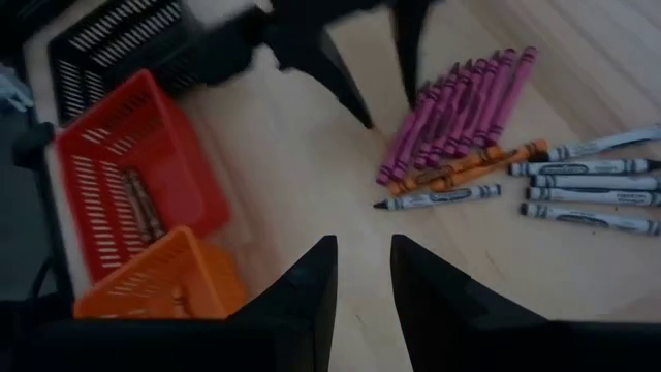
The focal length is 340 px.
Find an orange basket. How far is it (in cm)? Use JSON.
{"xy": [184, 268], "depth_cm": 28.0}
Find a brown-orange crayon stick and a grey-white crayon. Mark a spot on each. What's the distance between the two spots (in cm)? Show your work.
Brown-orange crayon stick: at (533, 148), depth ≈ 23.5 cm
Grey-white crayon: at (476, 192), depth ≈ 24.0 cm
Gap in the image plane ≈ 4.9 cm
Depth gap = 24.0 - 23.5 = 0.5 cm
Distance = sqrt(gap in the image plane^2 + depth gap^2) = sqrt(4.9^2 + 0.5^2) = 4.9 cm
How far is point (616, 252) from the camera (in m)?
0.213
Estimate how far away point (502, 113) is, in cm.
24.7
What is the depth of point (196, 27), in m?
0.337
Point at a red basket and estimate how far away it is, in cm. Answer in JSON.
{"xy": [134, 133], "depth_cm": 32.9}
